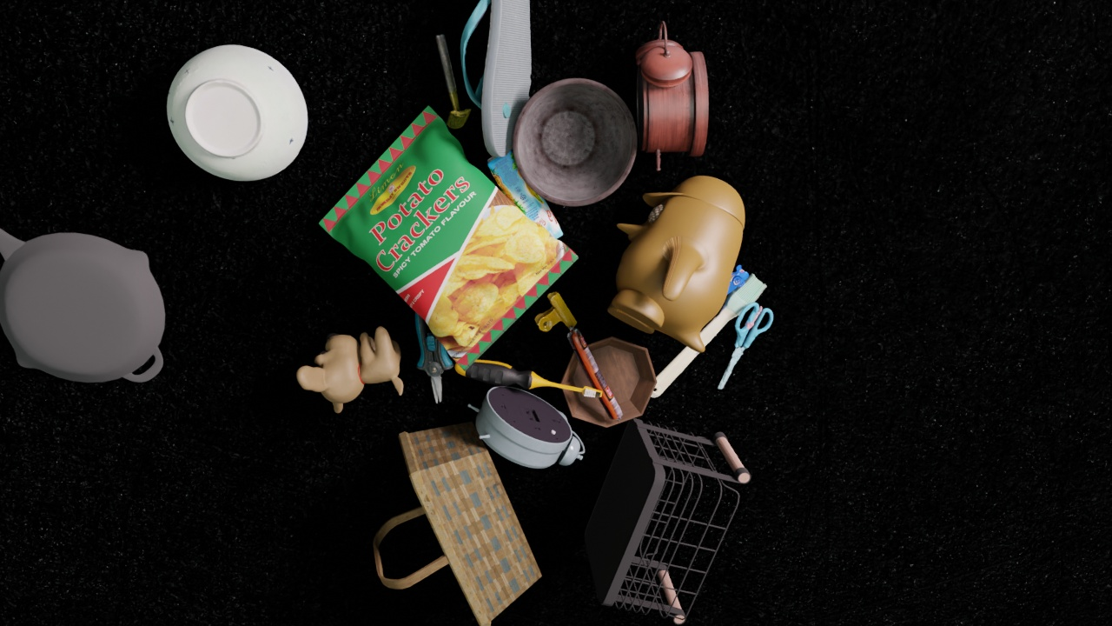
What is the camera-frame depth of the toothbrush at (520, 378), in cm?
104.5
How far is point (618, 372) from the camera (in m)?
1.065
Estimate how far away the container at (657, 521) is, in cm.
107.2
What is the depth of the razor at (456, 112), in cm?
92.2
